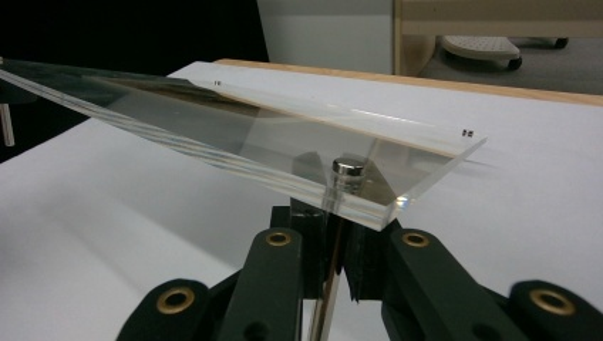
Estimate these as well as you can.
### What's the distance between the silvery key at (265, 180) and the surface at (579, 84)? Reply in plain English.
There isn't a silvery key in this view.

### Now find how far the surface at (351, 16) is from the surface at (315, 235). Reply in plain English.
Around 58.5 inches, point to point.

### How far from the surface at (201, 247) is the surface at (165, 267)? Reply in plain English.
Roughly 1.2 inches.

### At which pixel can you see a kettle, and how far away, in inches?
The camera can't see the kettle from here.

